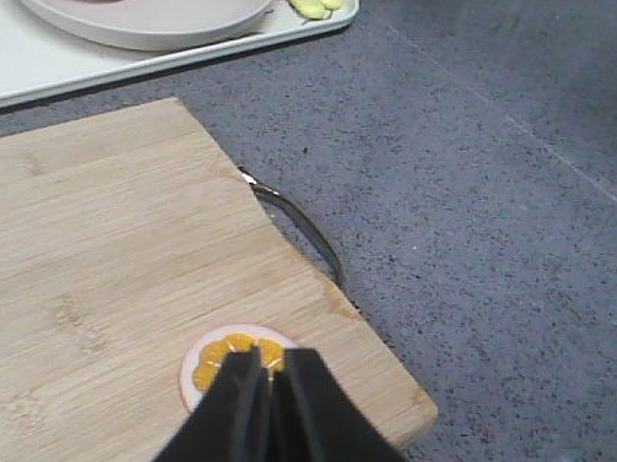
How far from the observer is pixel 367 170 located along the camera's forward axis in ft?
1.432

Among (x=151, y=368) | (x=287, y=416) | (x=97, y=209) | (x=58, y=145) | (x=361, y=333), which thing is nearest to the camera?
(x=287, y=416)

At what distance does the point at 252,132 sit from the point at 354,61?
0.394 ft

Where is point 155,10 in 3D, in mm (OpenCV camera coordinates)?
(-110, -159, 509)

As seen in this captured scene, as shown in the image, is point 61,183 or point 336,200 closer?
point 61,183

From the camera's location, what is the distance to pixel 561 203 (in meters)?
0.449

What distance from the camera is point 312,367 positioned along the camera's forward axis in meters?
0.113

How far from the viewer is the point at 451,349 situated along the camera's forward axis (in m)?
0.354

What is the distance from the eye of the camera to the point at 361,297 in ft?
1.198

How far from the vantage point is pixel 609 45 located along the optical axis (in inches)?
23.85

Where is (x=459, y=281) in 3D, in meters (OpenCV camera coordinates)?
(0.081, 0.027, 0.386)

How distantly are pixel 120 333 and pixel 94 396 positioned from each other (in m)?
0.031

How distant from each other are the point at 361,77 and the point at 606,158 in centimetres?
17.3

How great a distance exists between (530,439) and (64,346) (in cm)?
21.0

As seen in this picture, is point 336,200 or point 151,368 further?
point 336,200

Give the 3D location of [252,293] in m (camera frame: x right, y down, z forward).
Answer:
(-0.026, 0.029, 0.333)

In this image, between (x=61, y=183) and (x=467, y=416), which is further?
(x=61, y=183)

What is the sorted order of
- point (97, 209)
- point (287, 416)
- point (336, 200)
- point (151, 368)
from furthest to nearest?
point (336, 200), point (97, 209), point (151, 368), point (287, 416)

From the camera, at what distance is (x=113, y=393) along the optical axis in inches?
11.19

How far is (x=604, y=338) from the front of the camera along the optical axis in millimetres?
379

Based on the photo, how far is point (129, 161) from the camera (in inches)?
14.90

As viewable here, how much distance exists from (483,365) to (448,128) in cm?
18.8

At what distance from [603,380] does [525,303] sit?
52 mm
